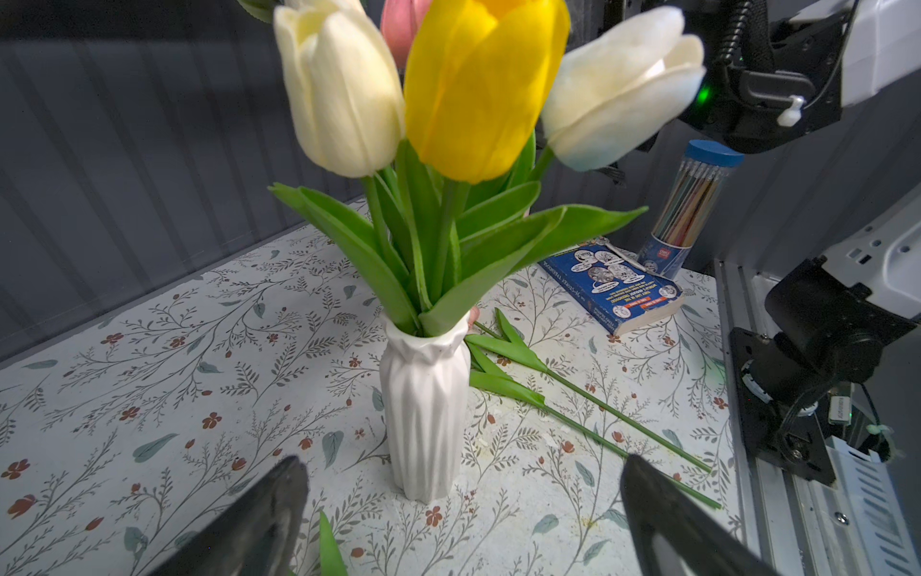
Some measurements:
Operator: Which side should I shove the blue-covered book from, left or right, so it slides out of the frame across the closer side edge?
Robot: Left.
Operator: Always grabbing the leftmost remaining item in view, which of the white ceramic vase or the blue-covered book gets picked second?
Robot: The blue-covered book.
Operator: Is the sign of range_to(the blue-covered book) minus range_to(the white ceramic vase) negative or positive?
Robot: Positive.
Operator: Rebuilding this photo as paper cutout layers, should the white ceramic vase be placed behind the blue-covered book?
Robot: No.
